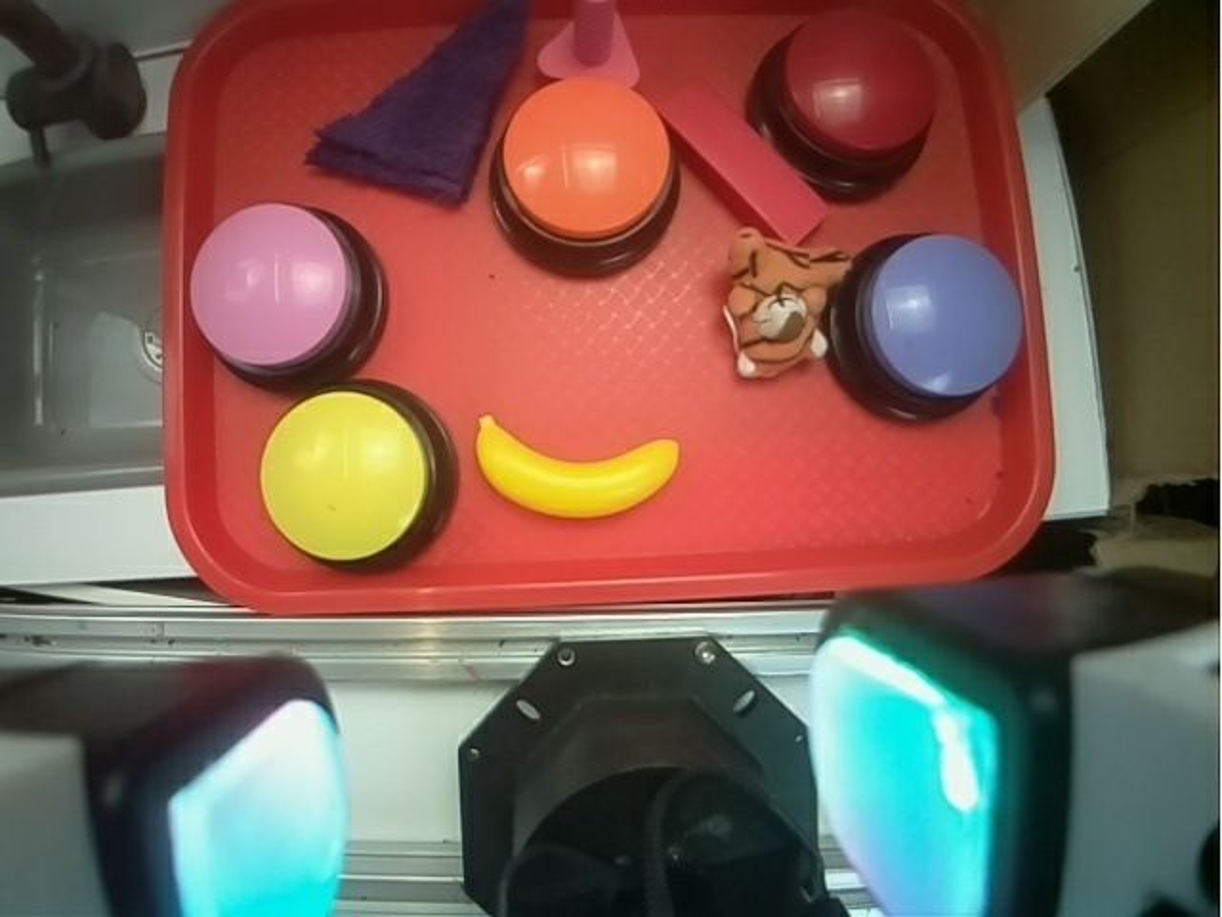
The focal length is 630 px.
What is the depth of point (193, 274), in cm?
25.7
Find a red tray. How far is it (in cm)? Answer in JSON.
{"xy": [611, 574], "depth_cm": 28.0}
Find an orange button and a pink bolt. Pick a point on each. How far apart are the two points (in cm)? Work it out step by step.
Orange button: pixel (587, 161), depth ≈ 25.7 cm
Pink bolt: pixel (594, 42), depth ≈ 27.2 cm
Gap across the image ≈ 6.3 cm
Depth gap = 27.2 − 25.7 = 1.5 cm
Straight-line distance = √(gap across the image² + depth gap²) = √(6.3² + 1.5²) = 6.5 cm
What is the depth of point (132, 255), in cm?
30.1
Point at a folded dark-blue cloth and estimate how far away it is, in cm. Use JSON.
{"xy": [424, 111], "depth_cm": 28.3}
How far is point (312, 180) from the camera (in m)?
0.292
